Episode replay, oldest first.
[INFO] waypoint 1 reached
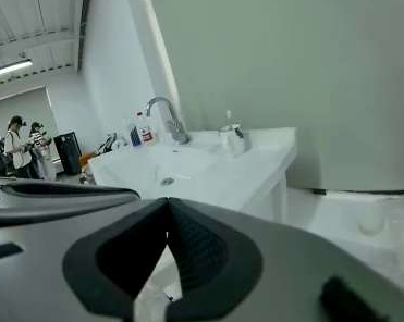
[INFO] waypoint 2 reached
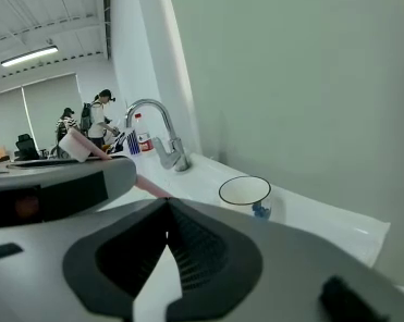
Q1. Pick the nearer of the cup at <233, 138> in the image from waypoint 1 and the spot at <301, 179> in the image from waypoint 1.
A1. Pretty sure it's the cup at <233, 138> in the image from waypoint 1.

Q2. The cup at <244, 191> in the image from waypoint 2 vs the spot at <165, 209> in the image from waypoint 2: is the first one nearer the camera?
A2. Nope

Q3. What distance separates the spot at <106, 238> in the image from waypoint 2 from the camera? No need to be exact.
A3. The camera is 2 inches from the spot at <106, 238> in the image from waypoint 2.

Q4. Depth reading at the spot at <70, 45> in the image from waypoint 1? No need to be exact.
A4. The depth is 87 inches.

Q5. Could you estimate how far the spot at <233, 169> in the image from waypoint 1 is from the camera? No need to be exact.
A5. Looks like 19 inches.

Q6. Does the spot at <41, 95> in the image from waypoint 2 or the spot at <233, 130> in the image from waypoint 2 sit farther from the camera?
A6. The spot at <41, 95> in the image from waypoint 2 is deeper.

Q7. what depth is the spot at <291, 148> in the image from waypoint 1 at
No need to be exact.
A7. 17 inches, roughly.

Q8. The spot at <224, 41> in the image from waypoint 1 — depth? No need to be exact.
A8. Looks like 25 inches.

